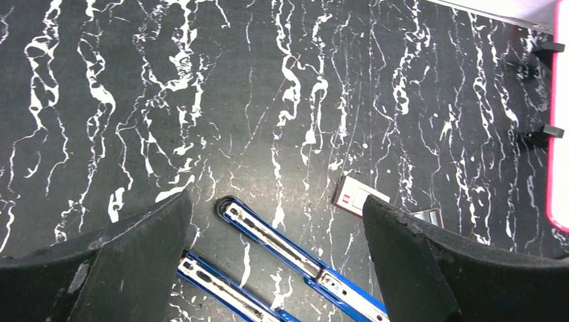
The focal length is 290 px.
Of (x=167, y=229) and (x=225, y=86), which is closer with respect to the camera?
(x=167, y=229)

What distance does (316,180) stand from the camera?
14.52 inches

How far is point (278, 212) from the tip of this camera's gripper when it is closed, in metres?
0.204

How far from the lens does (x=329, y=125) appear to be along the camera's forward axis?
0.385 metres

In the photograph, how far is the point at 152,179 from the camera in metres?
0.317

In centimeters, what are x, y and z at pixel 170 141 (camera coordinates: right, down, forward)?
(-12.3, -2.5, 32.8)

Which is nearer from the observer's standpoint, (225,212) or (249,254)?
(225,212)

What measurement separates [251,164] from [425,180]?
0.253 m

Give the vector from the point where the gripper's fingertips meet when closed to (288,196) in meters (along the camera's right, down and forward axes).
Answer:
(0.013, 0.022, 0.206)

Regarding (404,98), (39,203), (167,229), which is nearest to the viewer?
(167,229)

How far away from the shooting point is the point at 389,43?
0.433 meters

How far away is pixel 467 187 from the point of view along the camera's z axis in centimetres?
43.4

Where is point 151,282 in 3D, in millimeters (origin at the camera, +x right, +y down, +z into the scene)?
(-47, 43, 105)

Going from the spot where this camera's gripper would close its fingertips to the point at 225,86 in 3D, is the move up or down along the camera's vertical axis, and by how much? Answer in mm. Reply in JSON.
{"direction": "up", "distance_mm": 112}

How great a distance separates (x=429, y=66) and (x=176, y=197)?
452 millimetres

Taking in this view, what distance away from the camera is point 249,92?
362 mm

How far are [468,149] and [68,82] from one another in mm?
540

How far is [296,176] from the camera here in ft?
1.189

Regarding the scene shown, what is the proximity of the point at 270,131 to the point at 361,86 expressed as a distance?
0.498ft

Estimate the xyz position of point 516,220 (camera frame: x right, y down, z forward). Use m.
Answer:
(0.373, 0.089, 0.451)

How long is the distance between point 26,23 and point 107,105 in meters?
0.118

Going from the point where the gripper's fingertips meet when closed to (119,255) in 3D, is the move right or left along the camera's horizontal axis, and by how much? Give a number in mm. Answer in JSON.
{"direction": "left", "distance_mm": 45}

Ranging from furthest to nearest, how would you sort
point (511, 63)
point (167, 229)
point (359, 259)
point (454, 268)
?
point (511, 63) → point (359, 259) → point (167, 229) → point (454, 268)

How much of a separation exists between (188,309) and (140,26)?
0.325 meters

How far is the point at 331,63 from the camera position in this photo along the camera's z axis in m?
0.400

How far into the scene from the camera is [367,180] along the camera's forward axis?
0.389 meters
